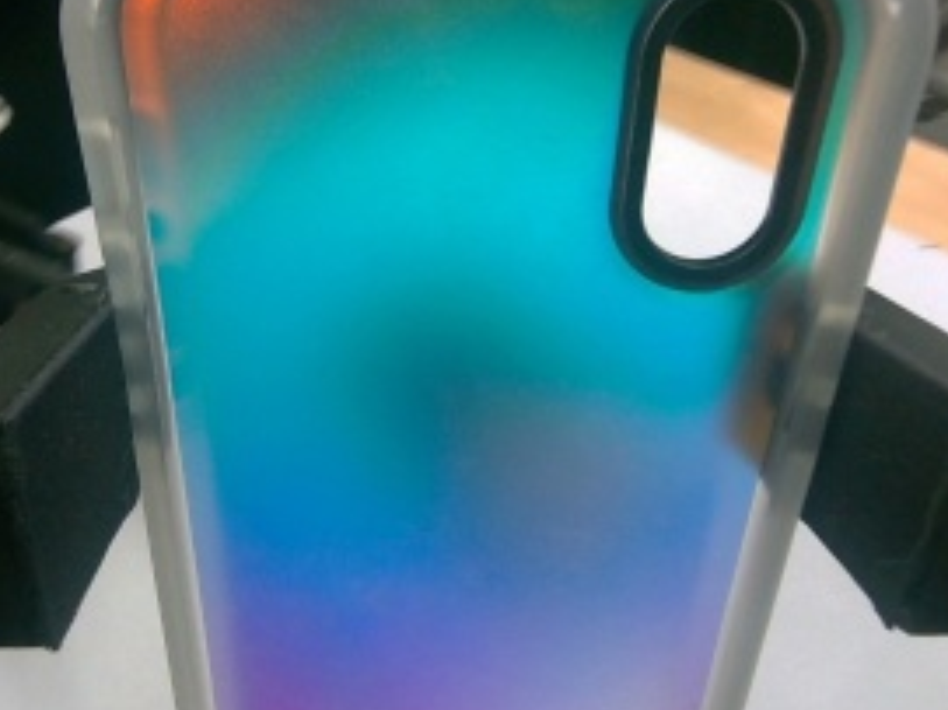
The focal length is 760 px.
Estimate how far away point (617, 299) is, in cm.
7.7
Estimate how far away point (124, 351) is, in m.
0.08
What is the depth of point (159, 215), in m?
0.07
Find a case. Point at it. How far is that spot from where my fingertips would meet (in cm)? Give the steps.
Where the fingertips would meet: at (450, 365), depth ≈ 11.2 cm
Case: at (474, 337), depth ≈ 7.8 cm
Forward = object depth - fingertip depth = 7.8 - 11.2 = -3.4 cm
Right of the fingertips ≈ 0.0 cm
Down from the fingertips ≈ -0.5 cm
Distance = √(forward² + right² + down²) = √((-3.4)² + 0.0² + (-0.5)²) = 3.4 cm
